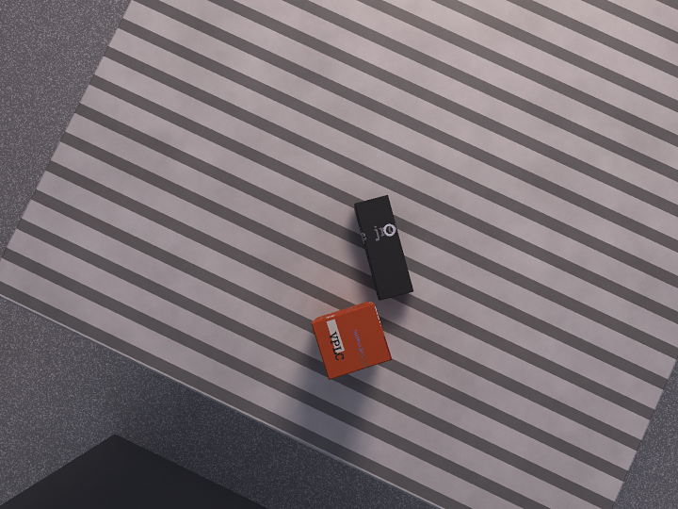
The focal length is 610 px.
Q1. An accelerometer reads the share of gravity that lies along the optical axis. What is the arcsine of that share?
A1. 86°

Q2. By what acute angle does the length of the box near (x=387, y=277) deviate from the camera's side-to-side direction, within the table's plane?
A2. 75°

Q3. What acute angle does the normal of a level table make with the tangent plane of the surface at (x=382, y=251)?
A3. 90°

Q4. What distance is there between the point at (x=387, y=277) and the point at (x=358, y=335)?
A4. 9 cm

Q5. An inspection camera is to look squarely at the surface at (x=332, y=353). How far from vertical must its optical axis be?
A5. 0°

